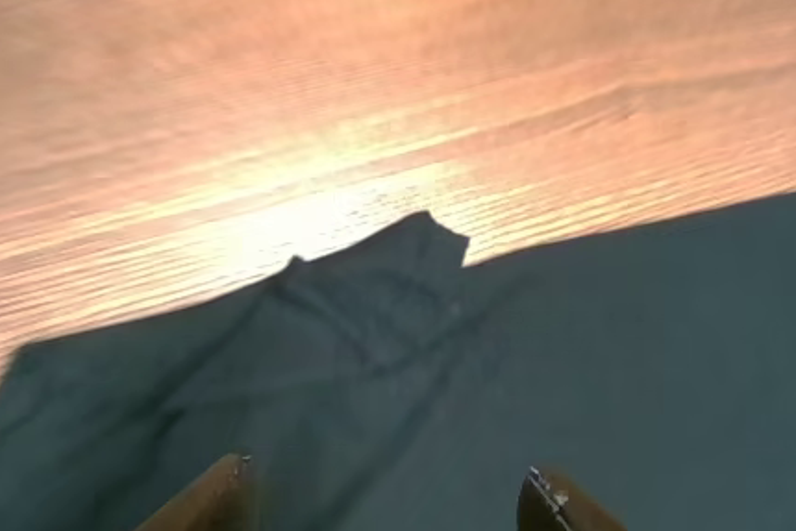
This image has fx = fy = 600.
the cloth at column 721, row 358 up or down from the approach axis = Down
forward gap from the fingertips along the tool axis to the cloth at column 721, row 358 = 23 centimetres
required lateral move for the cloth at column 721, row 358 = Right
